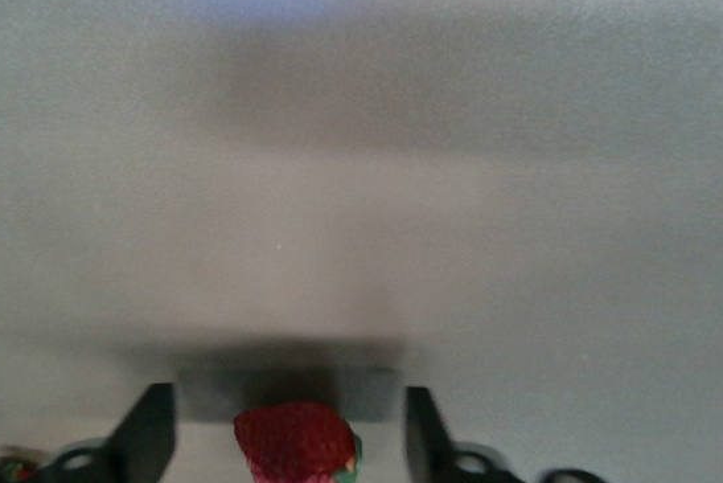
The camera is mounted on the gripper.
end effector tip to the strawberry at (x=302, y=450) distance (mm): 22
